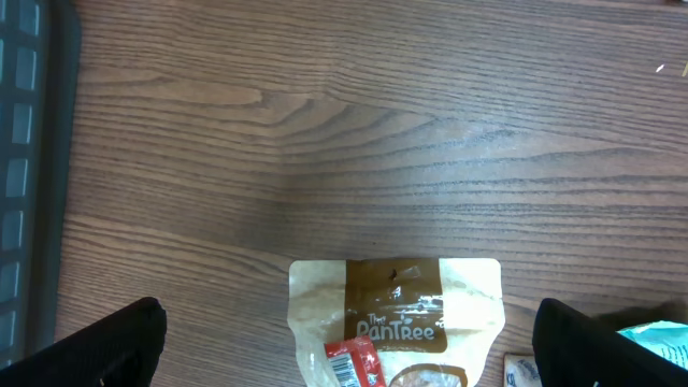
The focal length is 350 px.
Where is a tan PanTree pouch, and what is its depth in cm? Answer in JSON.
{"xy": [416, 302], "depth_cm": 24.8}
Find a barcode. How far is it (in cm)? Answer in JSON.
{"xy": [340, 361], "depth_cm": 23.8}
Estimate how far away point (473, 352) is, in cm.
24.0
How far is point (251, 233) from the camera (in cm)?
27.4
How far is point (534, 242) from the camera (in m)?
0.251
